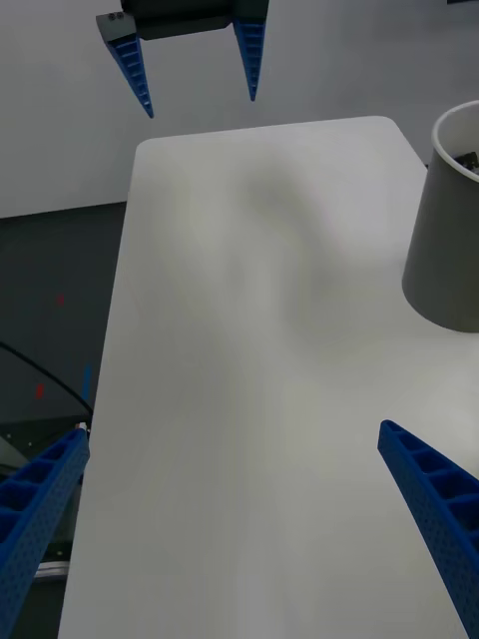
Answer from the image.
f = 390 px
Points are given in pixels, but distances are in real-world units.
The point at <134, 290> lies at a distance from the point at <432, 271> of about 427 millimeters.
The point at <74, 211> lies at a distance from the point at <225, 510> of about 2029 millimeters.
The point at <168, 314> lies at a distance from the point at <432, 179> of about 384 millimeters.
